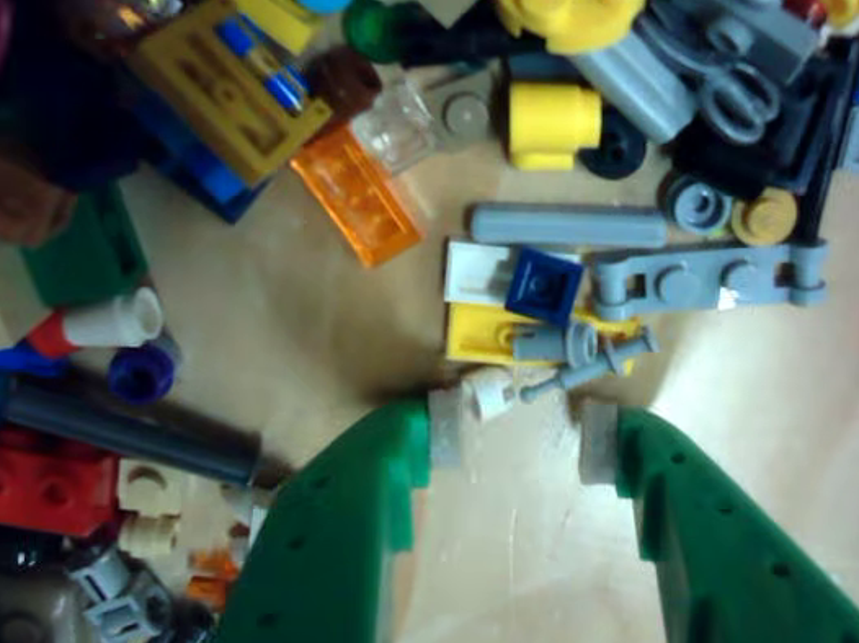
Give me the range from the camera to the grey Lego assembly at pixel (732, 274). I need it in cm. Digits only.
8.3
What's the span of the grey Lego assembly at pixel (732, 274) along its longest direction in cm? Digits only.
3.3
